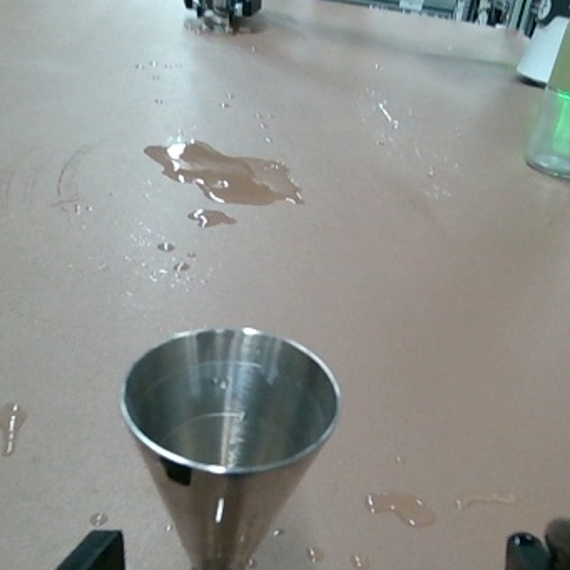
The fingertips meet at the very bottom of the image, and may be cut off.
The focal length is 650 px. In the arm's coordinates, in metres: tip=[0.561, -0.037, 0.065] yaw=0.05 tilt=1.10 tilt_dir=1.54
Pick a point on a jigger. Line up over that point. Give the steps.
Jigger: pixel (229, 475)
Where the gripper would land: (315, 567)
Gap right in the picture ≈ -0.020 m
Gap up in the picture ≈ -0.016 m, after correcting for the viewing angle (in raw pixels, the point is above the landing spot)
Picture right, in the arm's axes = (cos(yaw), sin(yaw)) = (cos(0.05), sin(0.05)) = (0.999, 0.050)
Picture up, in the arm's axes = (-sin(yaw), cos(yaw)) = (-0.050, 0.999)
Move = gap right × picture right + gap up × picture up = -0.020 × (0.999, 0.050) + (-0.016) × (-0.050, 0.999) = (-0.019, -0.017) m
Target = tip + move = (0.561, -0.037) + (-0.019, -0.017) = (0.542, -0.054) m
Distance to move = √((-0.019)² + (-0.017)²) = 0.025 m
Lined up to begin with (within 0.02 m)? 0.025 ≥ 0.02, so no
